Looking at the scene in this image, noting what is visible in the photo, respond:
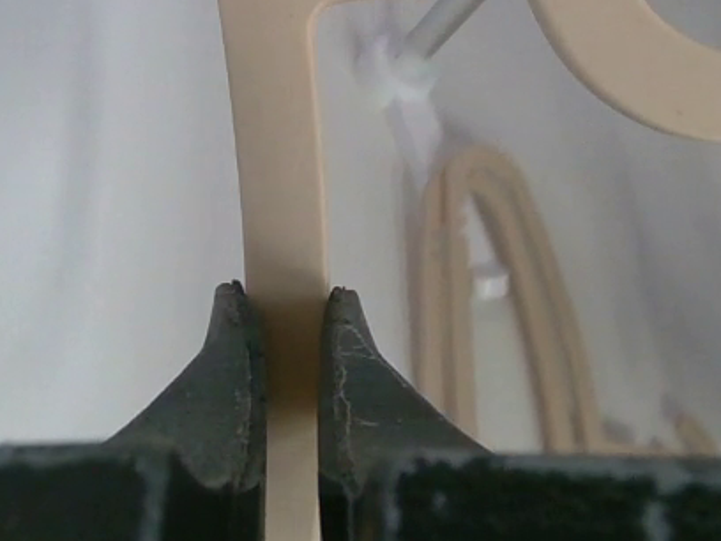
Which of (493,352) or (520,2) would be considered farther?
(520,2)

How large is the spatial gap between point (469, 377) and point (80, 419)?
23.7 cm

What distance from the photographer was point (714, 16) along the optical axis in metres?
0.867

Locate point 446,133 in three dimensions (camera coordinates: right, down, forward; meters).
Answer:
(0.064, -0.105, 0.578)

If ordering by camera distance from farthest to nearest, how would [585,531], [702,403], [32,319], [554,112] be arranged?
[554,112] > [702,403] > [32,319] > [585,531]

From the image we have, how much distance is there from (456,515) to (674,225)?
701mm

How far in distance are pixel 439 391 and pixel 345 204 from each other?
13.7 centimetres

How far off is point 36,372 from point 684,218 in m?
0.555

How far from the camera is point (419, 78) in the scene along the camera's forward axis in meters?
0.554

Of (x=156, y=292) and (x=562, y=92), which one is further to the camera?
(x=562, y=92)

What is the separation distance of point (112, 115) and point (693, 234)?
0.505 meters

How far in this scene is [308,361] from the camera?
10.4 centimetres

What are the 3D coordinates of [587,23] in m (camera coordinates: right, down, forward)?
(0.038, -0.041, 0.127)

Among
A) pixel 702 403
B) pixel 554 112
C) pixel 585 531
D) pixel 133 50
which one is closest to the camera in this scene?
pixel 585 531

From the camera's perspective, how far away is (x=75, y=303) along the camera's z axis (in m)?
0.409

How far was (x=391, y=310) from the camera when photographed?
49.4 cm

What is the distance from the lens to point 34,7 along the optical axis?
0.460 m

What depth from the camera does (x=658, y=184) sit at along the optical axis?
69.1cm

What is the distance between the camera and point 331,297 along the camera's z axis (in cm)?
13.3

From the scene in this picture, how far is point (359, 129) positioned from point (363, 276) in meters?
0.116

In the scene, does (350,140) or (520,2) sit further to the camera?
(520,2)

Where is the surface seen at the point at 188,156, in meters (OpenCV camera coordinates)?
(-0.110, -0.073, 0.474)

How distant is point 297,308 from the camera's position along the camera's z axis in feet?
0.427
